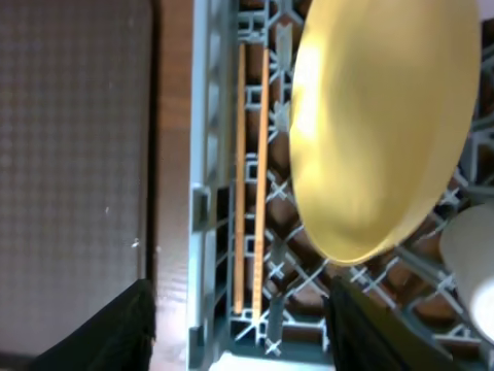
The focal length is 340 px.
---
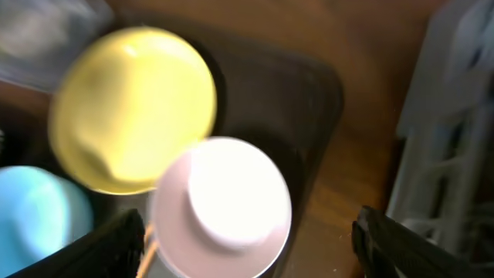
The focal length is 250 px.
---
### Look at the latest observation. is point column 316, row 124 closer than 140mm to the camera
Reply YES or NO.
NO

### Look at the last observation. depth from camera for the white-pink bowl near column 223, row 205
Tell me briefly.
Somewhere near 252mm.

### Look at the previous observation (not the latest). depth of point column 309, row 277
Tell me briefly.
292mm from the camera.

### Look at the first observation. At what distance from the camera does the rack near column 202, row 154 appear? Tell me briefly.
I'd estimate 225mm.

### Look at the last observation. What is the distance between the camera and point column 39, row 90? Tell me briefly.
Its depth is about 315mm.

